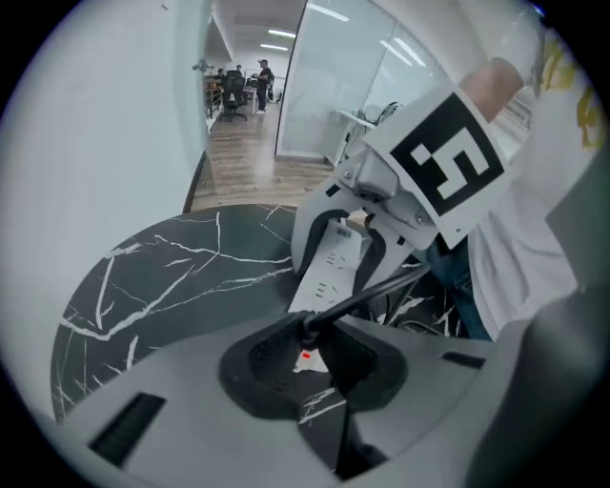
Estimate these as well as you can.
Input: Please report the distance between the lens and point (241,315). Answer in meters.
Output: It's about 0.132 m away.
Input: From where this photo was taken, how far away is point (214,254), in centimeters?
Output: It's roughly 16.1 cm from the lens.
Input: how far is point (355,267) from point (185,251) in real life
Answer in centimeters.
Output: roughly 21.4 cm
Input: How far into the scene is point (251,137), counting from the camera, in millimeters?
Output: That's 1970 mm.
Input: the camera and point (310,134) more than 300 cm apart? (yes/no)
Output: no
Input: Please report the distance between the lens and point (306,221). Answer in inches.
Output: Looks like 5.1 in.
